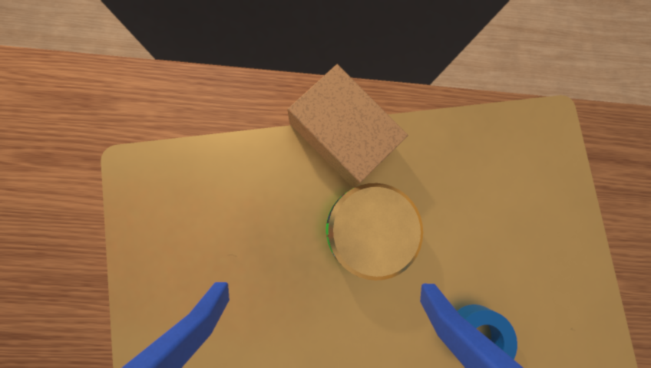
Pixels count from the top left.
closer to camera: the can at (375, 231) or the spot at (563, 99)? Answer in a sentence.
Between the can at (375, 231) and the spot at (563, 99), the one closer to the camera is the can at (375, 231).

How far away does the box at (345, 126) sit from the point where this was shot? Round it. Answer in a sentence.
The depth of the box at (345, 126) is 26 cm.

Can you tell how far the spot at (122, 201) is from the camera? Round it. Answer in a sentence.
The range from the camera to the spot at (122, 201) is 28 cm.

